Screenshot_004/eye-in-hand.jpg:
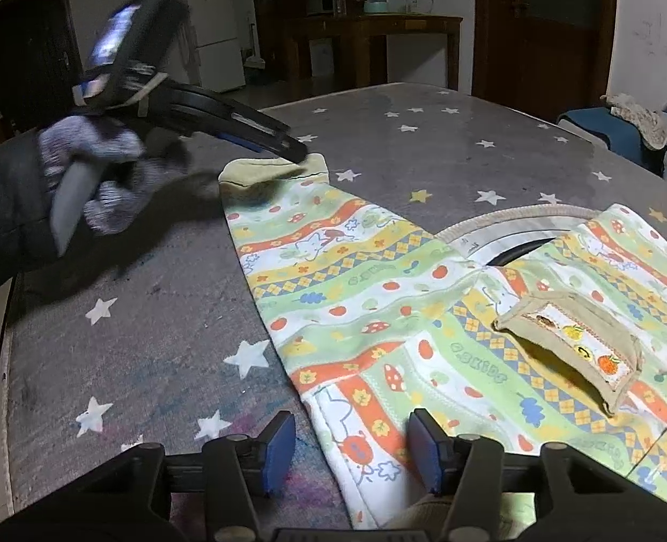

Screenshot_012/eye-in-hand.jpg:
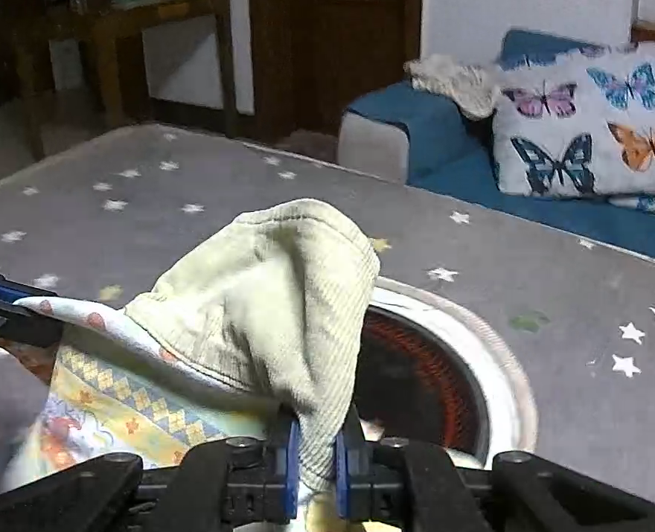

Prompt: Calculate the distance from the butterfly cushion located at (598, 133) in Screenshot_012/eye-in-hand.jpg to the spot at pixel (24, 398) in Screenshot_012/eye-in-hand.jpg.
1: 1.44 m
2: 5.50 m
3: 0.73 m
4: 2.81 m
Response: 1

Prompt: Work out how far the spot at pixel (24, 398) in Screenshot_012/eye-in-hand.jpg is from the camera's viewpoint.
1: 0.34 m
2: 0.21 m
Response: 1

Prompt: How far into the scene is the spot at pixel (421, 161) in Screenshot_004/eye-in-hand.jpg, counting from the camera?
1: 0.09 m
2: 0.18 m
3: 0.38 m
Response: 3

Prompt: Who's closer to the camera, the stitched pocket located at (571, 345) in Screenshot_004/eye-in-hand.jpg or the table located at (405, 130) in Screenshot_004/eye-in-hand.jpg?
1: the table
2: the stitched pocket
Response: 2

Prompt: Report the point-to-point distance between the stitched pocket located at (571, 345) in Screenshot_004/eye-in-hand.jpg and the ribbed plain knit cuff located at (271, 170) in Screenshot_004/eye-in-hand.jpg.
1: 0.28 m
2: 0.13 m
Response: 1

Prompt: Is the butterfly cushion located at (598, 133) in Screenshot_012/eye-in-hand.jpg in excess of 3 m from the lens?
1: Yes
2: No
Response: 2

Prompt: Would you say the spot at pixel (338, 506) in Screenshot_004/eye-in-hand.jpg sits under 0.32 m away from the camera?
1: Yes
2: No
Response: 1

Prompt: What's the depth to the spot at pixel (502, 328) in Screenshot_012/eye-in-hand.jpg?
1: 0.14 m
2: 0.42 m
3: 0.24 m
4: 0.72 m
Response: 2

